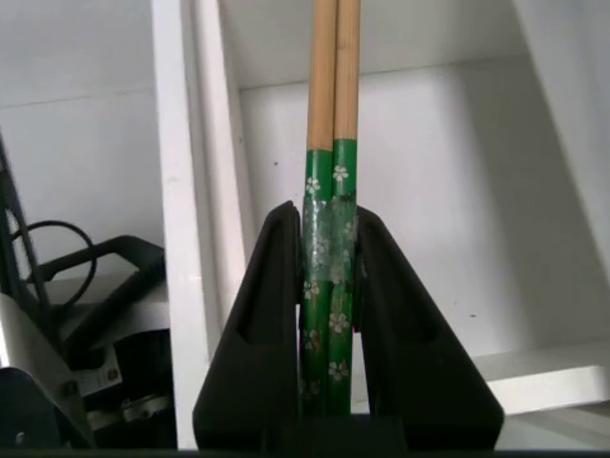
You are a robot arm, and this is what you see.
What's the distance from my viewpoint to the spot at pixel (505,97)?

Estimated at 406mm.

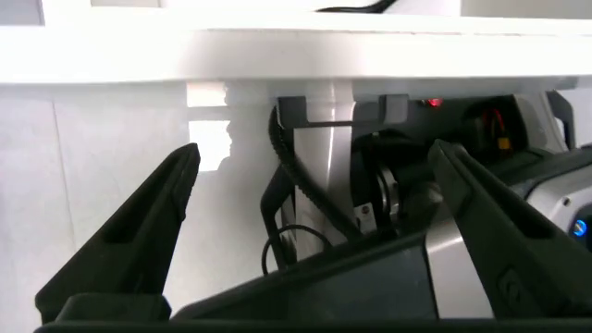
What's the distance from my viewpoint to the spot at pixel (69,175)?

Estimated at 649mm.

